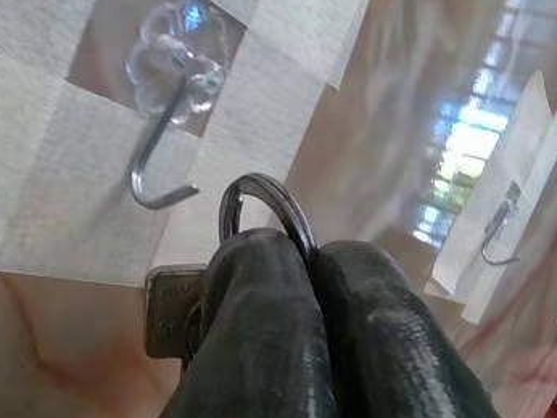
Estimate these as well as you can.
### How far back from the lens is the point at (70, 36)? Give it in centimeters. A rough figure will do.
10cm

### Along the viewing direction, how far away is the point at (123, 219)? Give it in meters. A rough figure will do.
0.12m

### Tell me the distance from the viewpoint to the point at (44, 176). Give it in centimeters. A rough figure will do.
11cm

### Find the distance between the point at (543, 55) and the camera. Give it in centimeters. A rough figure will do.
25cm

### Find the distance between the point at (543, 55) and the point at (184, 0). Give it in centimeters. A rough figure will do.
18cm

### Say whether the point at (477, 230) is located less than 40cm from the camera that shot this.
yes

